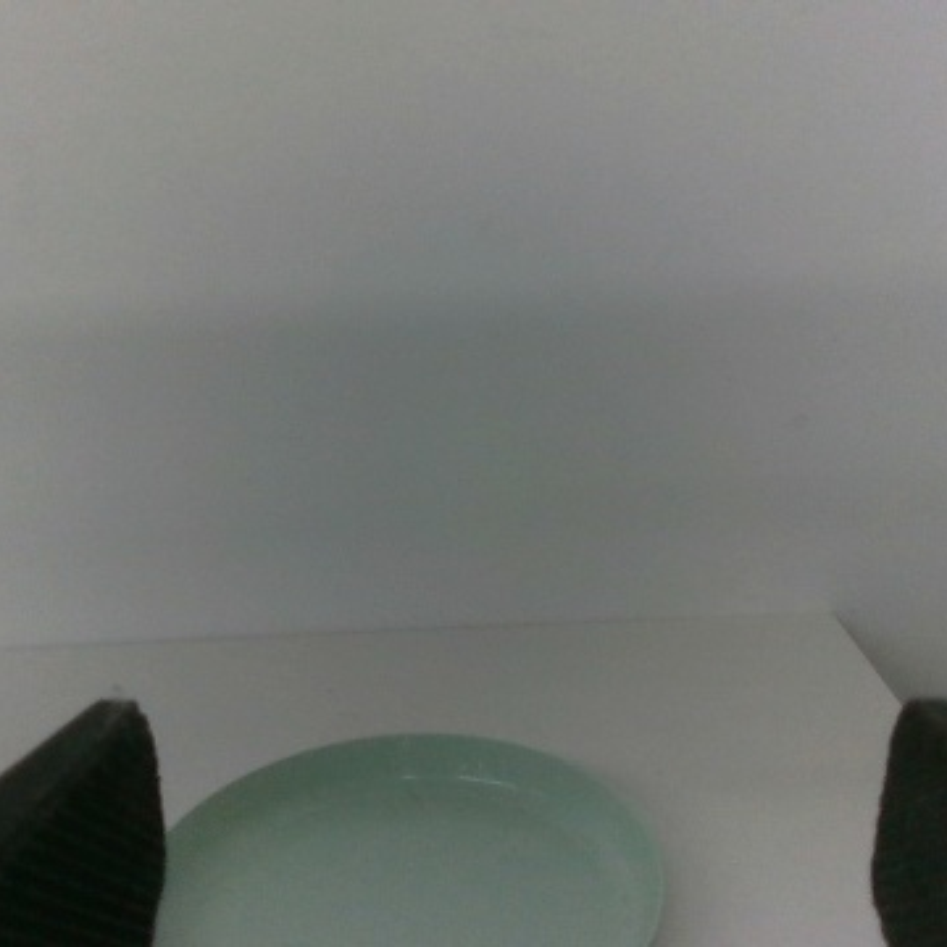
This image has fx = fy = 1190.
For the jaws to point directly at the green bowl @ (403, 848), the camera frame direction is down.
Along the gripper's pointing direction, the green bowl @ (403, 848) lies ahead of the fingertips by 29.3 centimeters.
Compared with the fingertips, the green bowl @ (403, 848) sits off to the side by 2.7 centimeters left.
